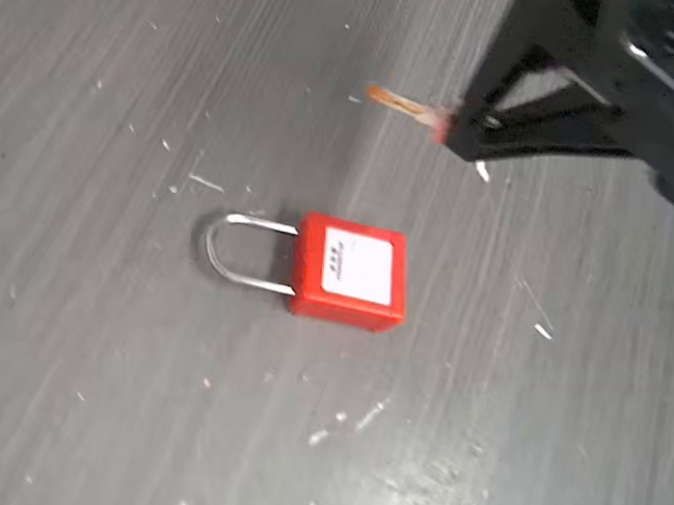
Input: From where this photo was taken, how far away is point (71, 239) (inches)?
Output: Around 11.0 in.
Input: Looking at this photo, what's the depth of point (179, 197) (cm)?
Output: It's about 30.6 cm away.
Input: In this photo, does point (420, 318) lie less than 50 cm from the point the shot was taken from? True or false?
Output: true
